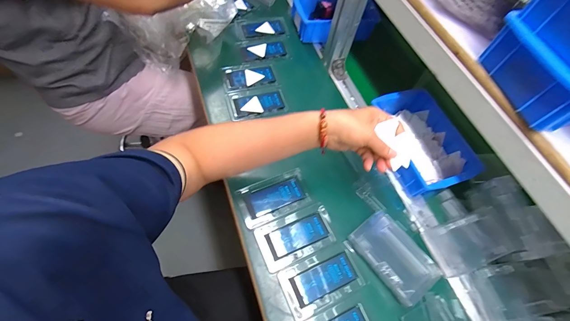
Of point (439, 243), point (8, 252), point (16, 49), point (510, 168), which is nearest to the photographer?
point (8, 252)

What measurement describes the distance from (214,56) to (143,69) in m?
0.20

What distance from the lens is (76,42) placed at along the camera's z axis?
0.58 metres

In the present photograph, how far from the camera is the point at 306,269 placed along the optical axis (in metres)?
0.43

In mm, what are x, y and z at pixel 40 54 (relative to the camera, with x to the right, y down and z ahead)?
(-511, -221, 567)

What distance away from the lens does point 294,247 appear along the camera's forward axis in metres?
0.44

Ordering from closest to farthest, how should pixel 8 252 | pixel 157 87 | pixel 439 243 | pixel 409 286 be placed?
1. pixel 8 252
2. pixel 409 286
3. pixel 439 243
4. pixel 157 87

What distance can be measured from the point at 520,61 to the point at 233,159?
0.37 metres

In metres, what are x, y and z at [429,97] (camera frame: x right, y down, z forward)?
(0.296, -0.129, 0.556)

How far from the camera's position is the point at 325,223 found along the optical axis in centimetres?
46.1

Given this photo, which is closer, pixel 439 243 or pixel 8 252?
pixel 8 252

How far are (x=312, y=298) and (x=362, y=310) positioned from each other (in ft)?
0.25

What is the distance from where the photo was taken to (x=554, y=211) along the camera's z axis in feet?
1.04

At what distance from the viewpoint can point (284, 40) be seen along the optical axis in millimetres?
678

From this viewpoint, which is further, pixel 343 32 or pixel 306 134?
pixel 343 32

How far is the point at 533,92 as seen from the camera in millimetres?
301

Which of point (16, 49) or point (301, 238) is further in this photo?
point (16, 49)

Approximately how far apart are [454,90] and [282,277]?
1.247 ft

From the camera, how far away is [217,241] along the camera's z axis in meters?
1.33

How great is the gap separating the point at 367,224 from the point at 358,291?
10.5 cm

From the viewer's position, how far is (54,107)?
26.75 inches

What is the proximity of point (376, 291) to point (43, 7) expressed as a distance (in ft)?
2.51

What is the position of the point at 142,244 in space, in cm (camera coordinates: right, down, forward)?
(-12.1, 7.1, 23.1)
